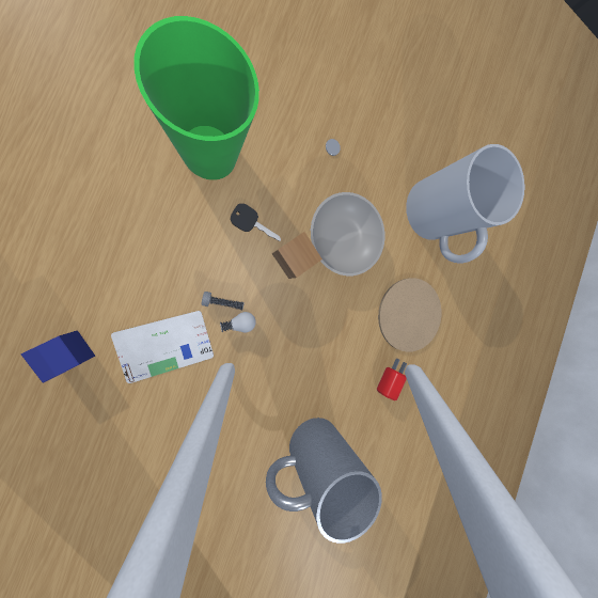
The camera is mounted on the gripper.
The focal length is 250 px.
Does the bolt at pixel (220, 301) fall at a range of less than 0.63m from the camera? Return JSON.
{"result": true}
How far does the spot at (5, 50) lie from the point of view of this shot? Answer in metres. Return JSON.
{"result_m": 0.213}
If I drew a straight line from the bulb at pixel (240, 323) to the bolt at pixel (220, 301), how long would it be? Answer in metres. Return JSON.
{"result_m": 0.032}
Does the key at pixel (249, 220) sit beyond the 0.52m mark from the camera? Return JSON.
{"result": false}
Quick one: depth of the block at pixel (297, 256)? Answer in metres. Return JSON.
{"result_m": 0.259}
Depth to the mug at pixel (319, 473), please. Answer in metres. Return JSON.
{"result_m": 0.232}
What's the camera's distance to the spot at (142, 142)? Answer in metres. Return JSON.
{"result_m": 0.245}
